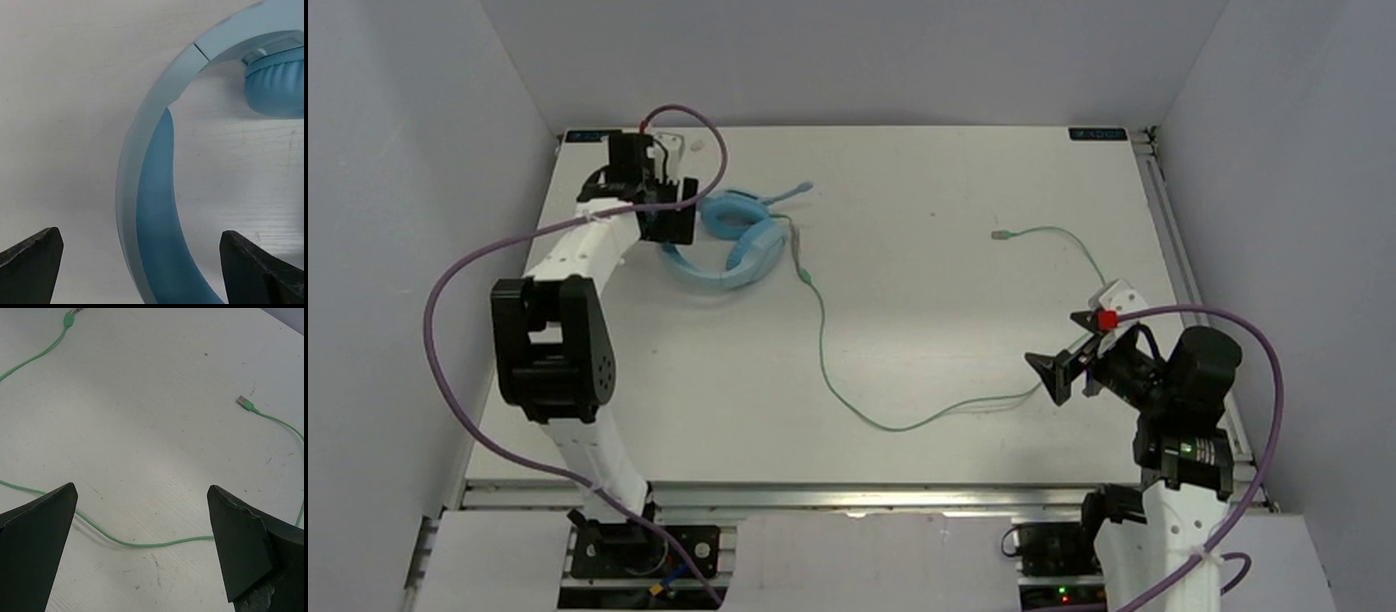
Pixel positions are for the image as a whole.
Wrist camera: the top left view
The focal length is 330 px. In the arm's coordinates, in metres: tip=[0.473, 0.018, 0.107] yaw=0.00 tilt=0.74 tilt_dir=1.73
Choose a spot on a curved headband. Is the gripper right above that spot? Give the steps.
Curved headband: at (145, 189)
Where the gripper would land: (139, 237)
Gap right in the picture ≈ 0.004 m
Gap up in the picture ≈ 0.022 m
Picture right, in the arm's axes = (cos(yaw), sin(yaw)) = (cos(0.00), sin(0.00)) = (1.000, 0.000)
Picture up, in the arm's axes = (-sin(yaw), cos(yaw)) = (0.000, 1.000)
Move = gap right × picture right + gap up × picture up = 0.004 × (1.000, 0.000) + 0.022 × (0.000, 1.000) = (0.004, 0.022) m
Goal = tip + move = (0.473, 0.018) + (0.004, 0.022) = (0.477, 0.040) m
Length of the move = √(0.004² + 0.022²) = 0.022 m
Lined up (within 0.02 m)? 0.022 ≥ 0.02, so no
